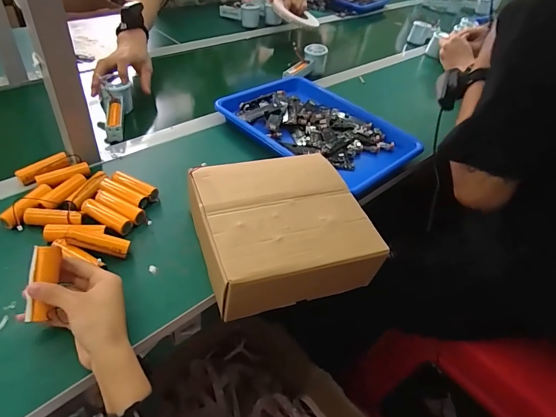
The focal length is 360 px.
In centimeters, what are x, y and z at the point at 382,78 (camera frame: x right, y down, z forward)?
(27.9, -35.5, 98.5)

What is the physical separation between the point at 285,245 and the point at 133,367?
18.6 cm

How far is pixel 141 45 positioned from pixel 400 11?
53.19 inches

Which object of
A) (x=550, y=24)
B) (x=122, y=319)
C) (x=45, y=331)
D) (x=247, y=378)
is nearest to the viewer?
(x=122, y=319)

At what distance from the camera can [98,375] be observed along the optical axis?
306mm

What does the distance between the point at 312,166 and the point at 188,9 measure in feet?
3.30

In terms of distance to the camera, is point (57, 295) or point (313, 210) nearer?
point (57, 295)

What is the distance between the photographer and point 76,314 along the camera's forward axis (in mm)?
319

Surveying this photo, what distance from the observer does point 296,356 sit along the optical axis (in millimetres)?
803

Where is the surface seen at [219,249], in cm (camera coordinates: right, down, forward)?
(-6.2, 4.2, 37.2)

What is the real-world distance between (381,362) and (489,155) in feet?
1.42

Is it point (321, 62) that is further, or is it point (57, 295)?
point (321, 62)

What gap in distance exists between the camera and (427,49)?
1.14 m

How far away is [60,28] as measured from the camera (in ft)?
3.20

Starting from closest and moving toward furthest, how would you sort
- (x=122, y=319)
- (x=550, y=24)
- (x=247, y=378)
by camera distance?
(x=122, y=319), (x=550, y=24), (x=247, y=378)

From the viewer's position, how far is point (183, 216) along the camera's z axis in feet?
1.67

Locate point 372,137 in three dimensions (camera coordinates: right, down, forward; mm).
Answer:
(175, -135, 688)

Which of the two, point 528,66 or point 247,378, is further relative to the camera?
point 247,378

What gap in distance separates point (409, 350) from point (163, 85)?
1083mm

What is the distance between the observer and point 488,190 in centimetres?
51.3

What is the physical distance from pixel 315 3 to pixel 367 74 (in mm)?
567

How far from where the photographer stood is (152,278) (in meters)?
0.42

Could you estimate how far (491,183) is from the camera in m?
0.51
